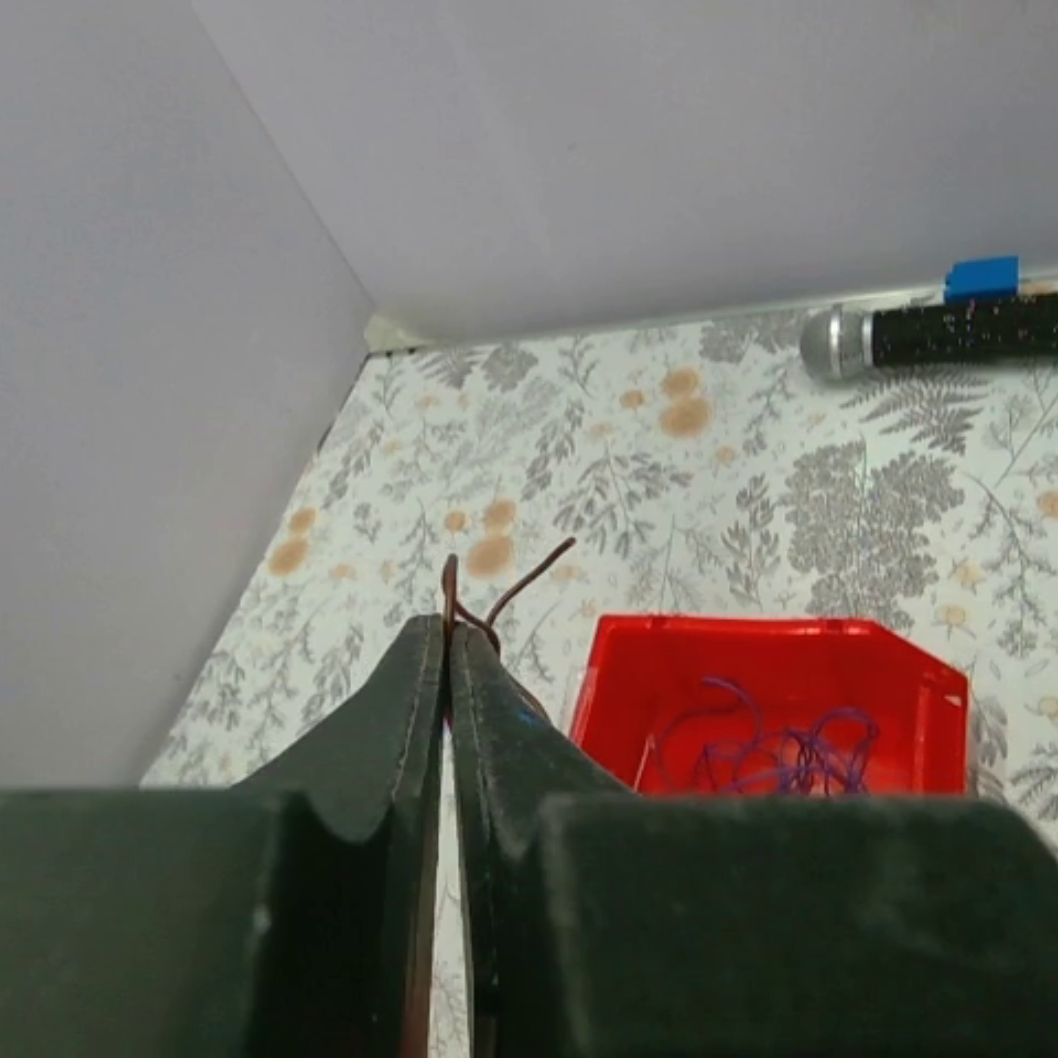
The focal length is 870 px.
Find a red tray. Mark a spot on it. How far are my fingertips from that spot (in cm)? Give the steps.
Where the fingertips would meet: pixel (448, 641), depth ≈ 14.9 cm
Red tray: pixel (805, 671), depth ≈ 44.3 cm
Ahead = object depth - fingertip depth = 44.3 - 14.9 = 29.4 cm
Right of the fingertips ≈ 18.1 cm
Down from the fingertips ≈ 5.1 cm
Straight-line distance = sqrt(ahead^2 + right^2 + down^2) = sqrt(29.4^2 + 18.1^2 + 5.1^2) = 34.9 cm
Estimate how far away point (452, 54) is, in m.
0.658
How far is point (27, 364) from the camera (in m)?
0.592
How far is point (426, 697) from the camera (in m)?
0.106
